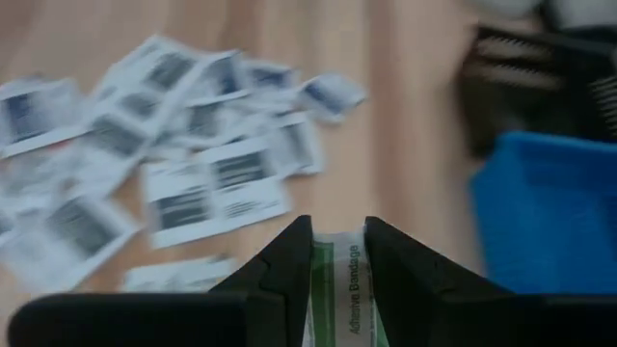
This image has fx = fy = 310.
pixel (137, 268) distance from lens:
18.3 cm
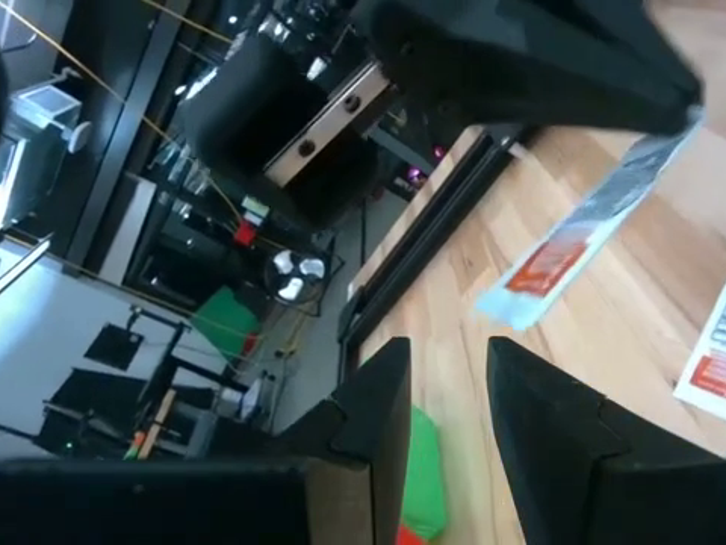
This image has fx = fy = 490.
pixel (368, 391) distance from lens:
7.8 cm
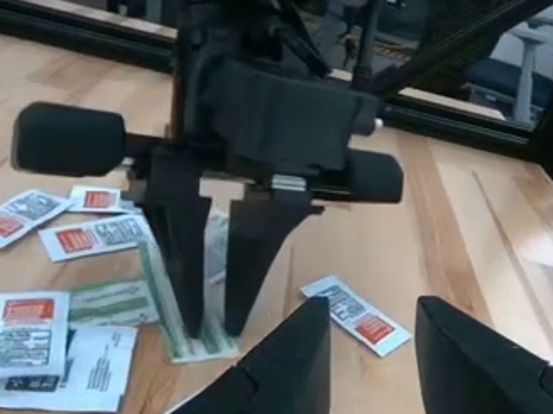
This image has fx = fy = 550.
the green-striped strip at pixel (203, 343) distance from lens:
27.4 cm
